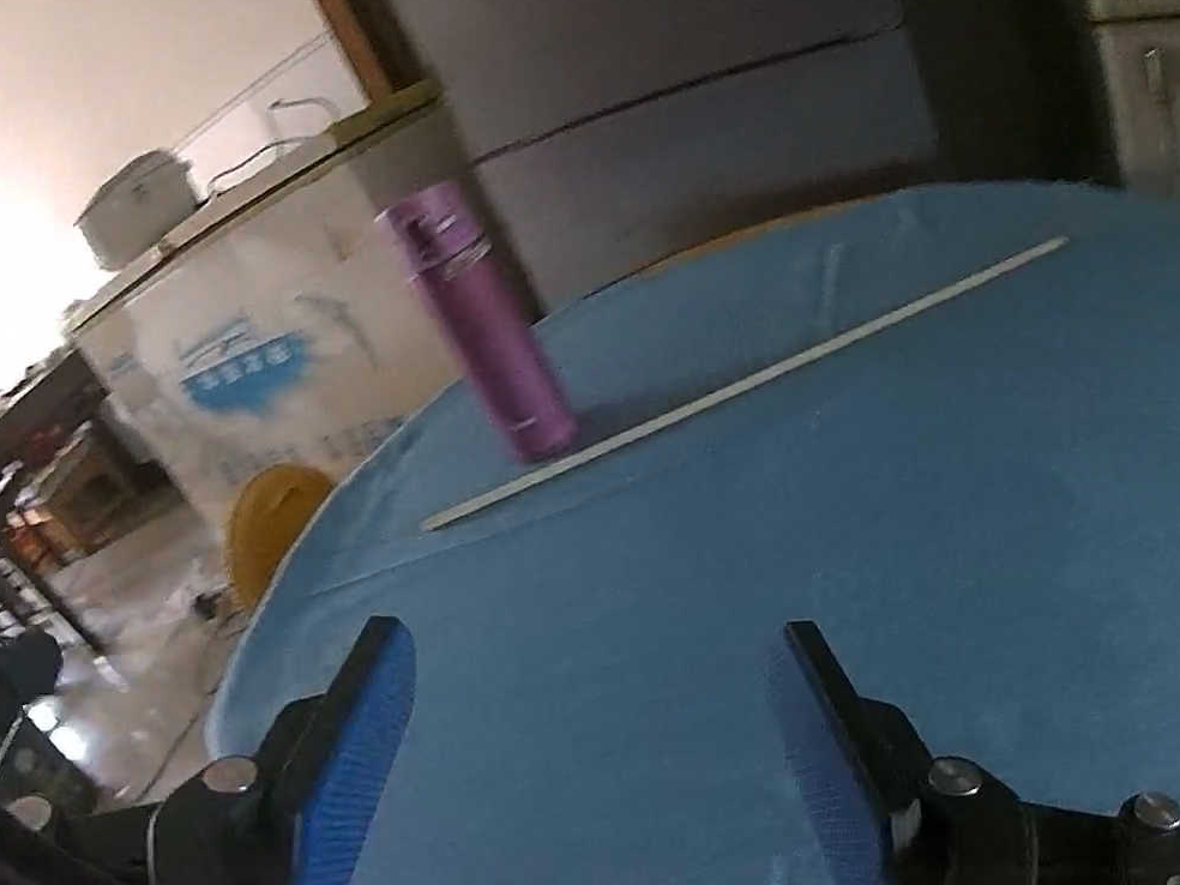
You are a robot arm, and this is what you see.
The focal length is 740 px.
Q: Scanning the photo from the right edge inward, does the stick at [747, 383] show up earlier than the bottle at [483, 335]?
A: yes
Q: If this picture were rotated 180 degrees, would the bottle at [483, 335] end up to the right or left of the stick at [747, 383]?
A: right
